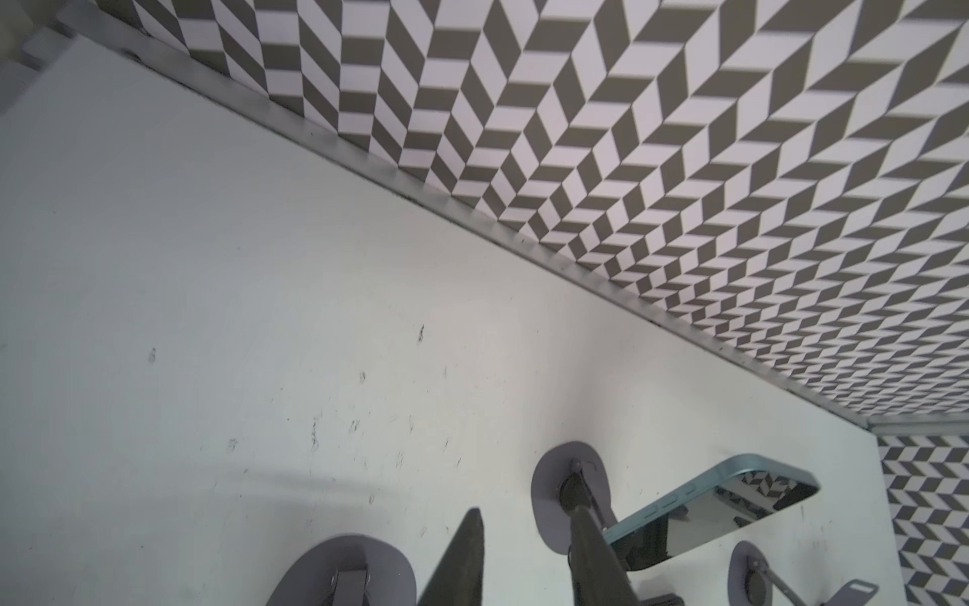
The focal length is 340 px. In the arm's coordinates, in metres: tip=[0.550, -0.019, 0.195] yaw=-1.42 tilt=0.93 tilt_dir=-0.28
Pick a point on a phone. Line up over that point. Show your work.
Phone: at (752, 487)
Going straight down, the gripper lands at: (396, 487)
Error right in the image ≈ 0.139 m
Error up in the image ≈ 0.004 m
Image right, in the arm's axes = (cos(yaw), sin(yaw)) = (cos(-1.42), sin(-1.42)) = (0.150, -0.989)
Image up, in the arm's axes = (-sin(yaw), cos(yaw)) = (0.989, 0.150)
Move = error right × image right + error up × image up = 0.139 × (0.150, -0.989) + 0.004 × (0.989, 0.150) = (0.025, -0.137) m
Target = tip + move = (0.550, -0.019) + (0.025, -0.137) = (0.575, -0.156) m
Length of the move = √(0.025² + (-0.137)²) = 0.139 m
Lined up to begin with (within 0.02 m)? 0.139 ≥ 0.02, so no
